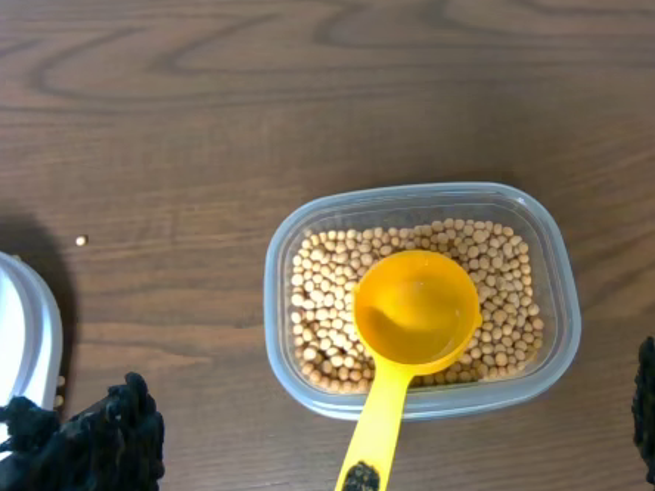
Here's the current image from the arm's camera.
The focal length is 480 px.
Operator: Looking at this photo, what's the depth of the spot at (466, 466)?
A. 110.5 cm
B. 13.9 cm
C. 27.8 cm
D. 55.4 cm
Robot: C
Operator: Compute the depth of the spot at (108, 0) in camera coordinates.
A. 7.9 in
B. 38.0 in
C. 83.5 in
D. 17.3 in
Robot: D
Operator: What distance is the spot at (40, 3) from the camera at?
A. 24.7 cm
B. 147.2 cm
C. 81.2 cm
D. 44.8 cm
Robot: D
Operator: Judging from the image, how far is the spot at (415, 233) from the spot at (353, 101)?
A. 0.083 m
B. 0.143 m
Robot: B
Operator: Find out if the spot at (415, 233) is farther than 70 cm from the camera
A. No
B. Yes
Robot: A
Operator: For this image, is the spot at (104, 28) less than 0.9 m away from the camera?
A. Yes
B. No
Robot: A
